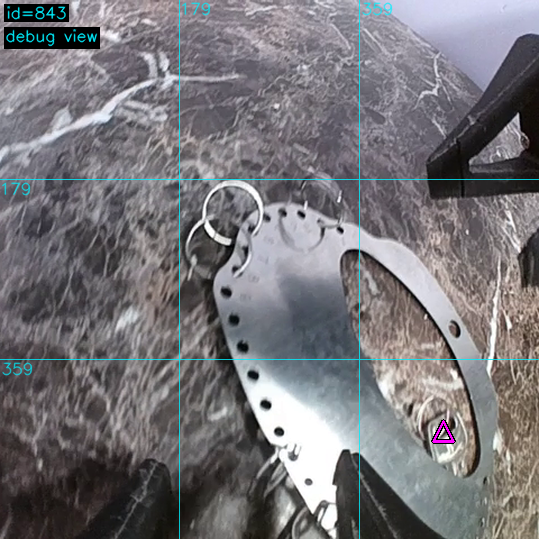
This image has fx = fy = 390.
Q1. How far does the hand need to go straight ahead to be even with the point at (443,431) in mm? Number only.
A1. 36

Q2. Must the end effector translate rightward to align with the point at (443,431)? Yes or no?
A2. Yes

